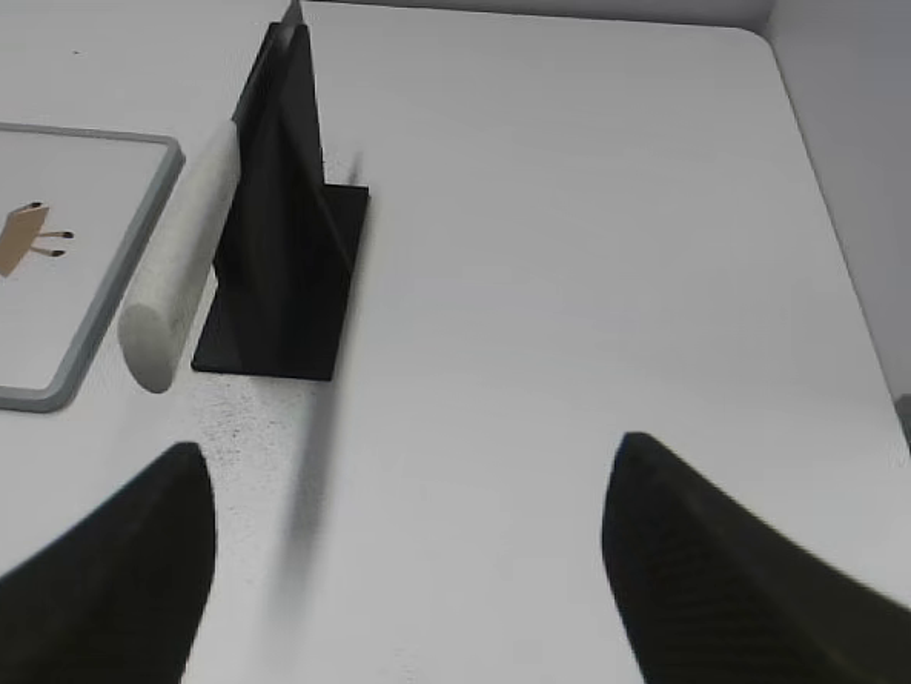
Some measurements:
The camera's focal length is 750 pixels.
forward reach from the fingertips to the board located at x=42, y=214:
0.372 metres
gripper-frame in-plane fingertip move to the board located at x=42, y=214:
Left by 0.226 metres; down by 0.052 metres
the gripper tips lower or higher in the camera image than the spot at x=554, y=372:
Lower
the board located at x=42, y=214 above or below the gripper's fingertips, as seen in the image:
Above
